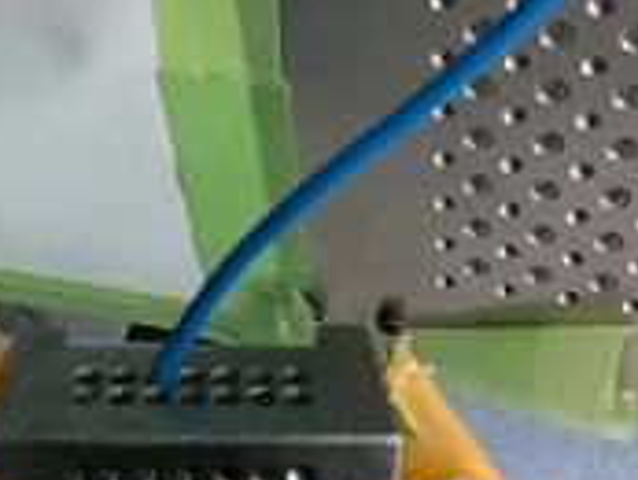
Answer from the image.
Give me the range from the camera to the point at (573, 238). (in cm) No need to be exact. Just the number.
37

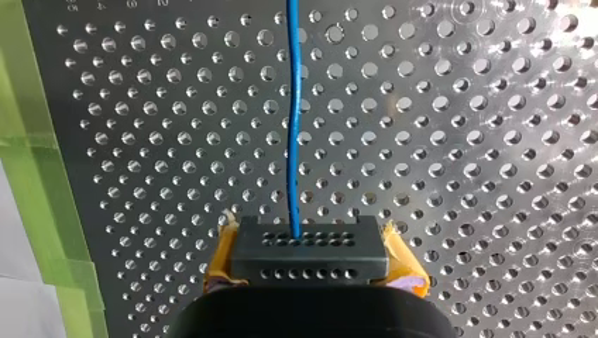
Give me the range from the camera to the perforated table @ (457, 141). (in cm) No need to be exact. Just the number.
25

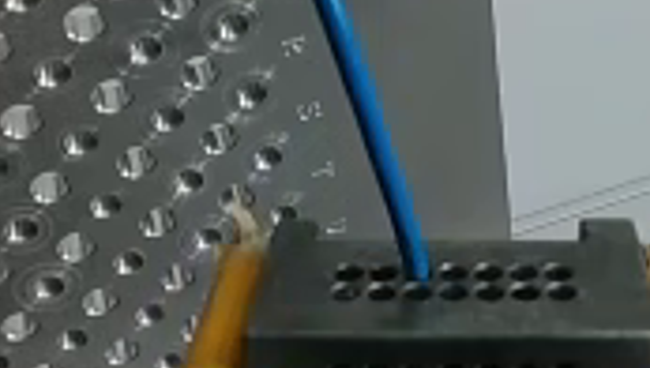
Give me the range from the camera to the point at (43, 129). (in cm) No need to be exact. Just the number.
26

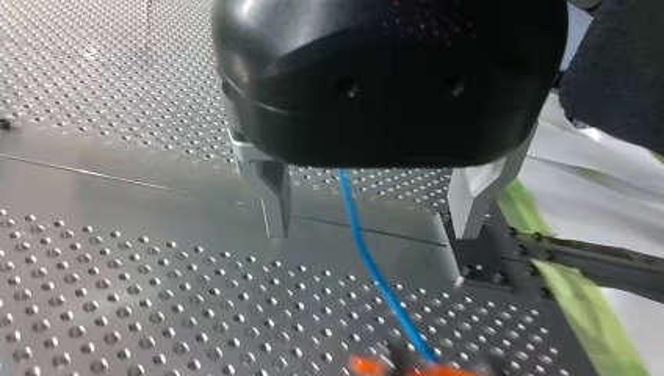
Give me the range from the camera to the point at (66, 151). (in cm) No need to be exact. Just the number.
42

